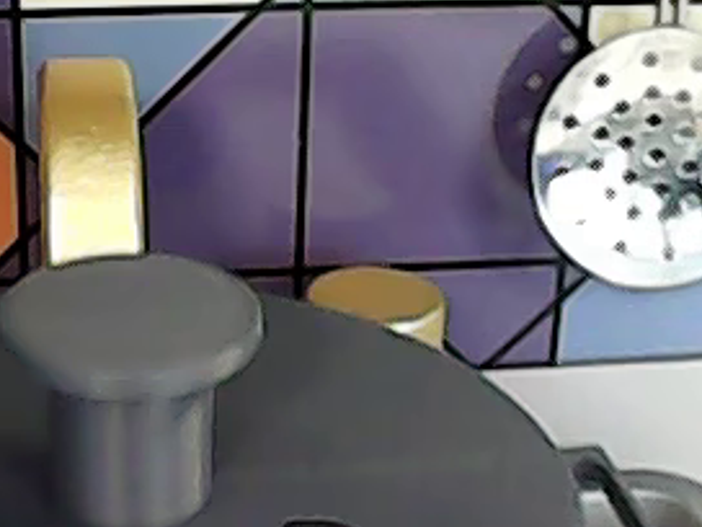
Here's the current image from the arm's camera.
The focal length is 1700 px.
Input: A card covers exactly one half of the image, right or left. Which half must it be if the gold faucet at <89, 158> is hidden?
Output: Left
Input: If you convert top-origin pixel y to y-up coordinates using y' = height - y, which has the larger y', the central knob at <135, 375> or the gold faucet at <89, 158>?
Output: The gold faucet
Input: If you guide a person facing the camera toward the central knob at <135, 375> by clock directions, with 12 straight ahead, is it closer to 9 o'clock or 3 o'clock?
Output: 3 o'clock
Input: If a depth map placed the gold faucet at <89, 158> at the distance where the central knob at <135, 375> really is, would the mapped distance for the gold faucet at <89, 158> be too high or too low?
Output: Too low
